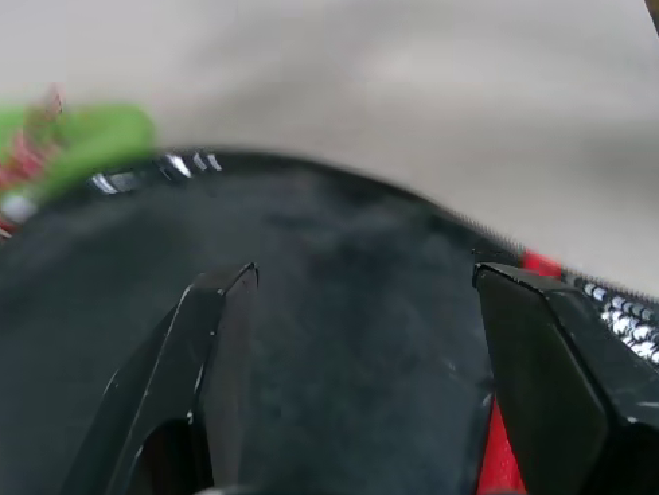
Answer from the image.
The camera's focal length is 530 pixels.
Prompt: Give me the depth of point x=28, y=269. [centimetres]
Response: It's 18cm away.

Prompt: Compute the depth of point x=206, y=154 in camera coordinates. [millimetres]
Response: It's roughly 222mm from the lens.

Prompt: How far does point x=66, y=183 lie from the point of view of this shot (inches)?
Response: 8in.

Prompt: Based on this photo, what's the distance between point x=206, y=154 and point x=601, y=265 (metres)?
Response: 0.17m

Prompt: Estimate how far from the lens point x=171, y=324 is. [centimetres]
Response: Approximately 7cm.

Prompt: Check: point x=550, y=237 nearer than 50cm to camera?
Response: Yes.

